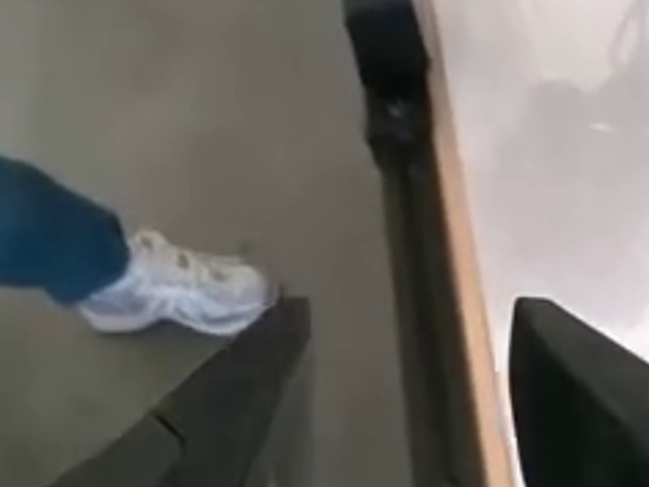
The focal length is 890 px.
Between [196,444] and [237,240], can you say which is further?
[237,240]

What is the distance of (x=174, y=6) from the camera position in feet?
5.186

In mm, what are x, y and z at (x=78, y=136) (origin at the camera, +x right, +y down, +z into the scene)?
(-407, -178, 1465)

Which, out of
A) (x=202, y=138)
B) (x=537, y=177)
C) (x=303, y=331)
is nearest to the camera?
(x=303, y=331)

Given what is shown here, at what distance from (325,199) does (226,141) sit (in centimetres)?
20.6

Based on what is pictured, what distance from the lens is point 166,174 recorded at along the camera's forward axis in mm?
1392

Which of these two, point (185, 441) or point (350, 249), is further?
point (350, 249)

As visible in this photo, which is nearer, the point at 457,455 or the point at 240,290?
the point at 457,455

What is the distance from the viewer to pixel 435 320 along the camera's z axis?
29.2 cm

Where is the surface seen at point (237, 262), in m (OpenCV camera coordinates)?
(-0.118, 0.025, 1.222)

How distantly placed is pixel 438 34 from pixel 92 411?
39.65 inches

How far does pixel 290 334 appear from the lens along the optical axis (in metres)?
0.093

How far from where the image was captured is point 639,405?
77 millimetres

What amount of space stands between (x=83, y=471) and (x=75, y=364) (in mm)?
1264

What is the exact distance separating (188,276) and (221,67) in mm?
485

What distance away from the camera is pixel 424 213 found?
31.2 centimetres

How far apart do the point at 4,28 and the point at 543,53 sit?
1494mm

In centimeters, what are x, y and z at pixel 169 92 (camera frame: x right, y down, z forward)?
(-26.0, -25.3, 147.8)

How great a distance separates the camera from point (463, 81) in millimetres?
342

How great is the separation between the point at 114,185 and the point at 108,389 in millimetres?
332

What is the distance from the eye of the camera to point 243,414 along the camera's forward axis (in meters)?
0.074

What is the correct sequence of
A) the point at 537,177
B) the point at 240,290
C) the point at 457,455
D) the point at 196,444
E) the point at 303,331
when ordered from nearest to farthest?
the point at 196,444 → the point at 303,331 → the point at 457,455 → the point at 537,177 → the point at 240,290

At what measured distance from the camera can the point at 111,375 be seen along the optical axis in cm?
125.9
